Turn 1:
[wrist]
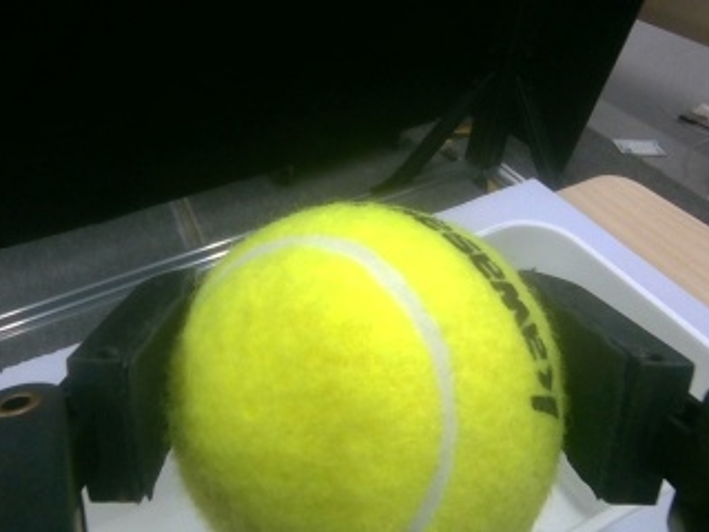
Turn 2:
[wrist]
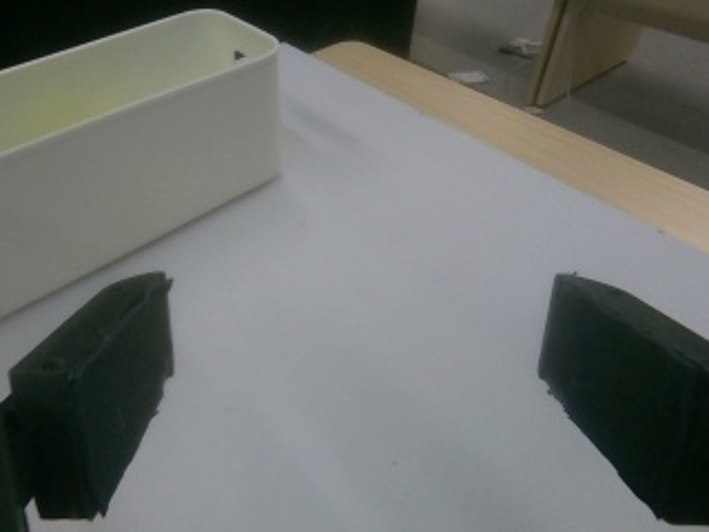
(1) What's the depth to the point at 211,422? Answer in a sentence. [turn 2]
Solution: I'd estimate 22.7 cm.
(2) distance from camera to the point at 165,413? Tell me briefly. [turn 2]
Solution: Roughly 22.9 cm from the viewpoint.
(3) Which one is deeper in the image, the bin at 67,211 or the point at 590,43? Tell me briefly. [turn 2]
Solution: The point at 590,43, by depth.
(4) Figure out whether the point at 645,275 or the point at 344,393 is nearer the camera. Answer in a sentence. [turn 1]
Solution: The point at 344,393 sits closer.
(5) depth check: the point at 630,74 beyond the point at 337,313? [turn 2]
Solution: Yes.
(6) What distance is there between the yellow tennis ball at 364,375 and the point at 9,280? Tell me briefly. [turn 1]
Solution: 133.8 cm or so.
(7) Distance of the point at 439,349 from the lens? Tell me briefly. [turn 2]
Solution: 25.9 cm from the camera.
